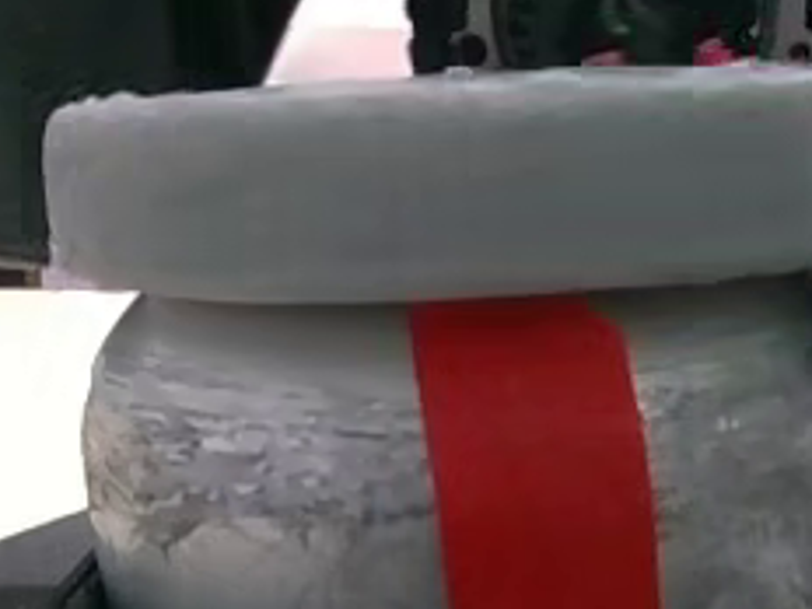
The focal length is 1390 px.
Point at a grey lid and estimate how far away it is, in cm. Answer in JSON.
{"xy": [453, 187], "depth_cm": 6.5}
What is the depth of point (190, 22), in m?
0.137
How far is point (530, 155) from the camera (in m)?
0.065
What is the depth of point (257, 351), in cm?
7.1
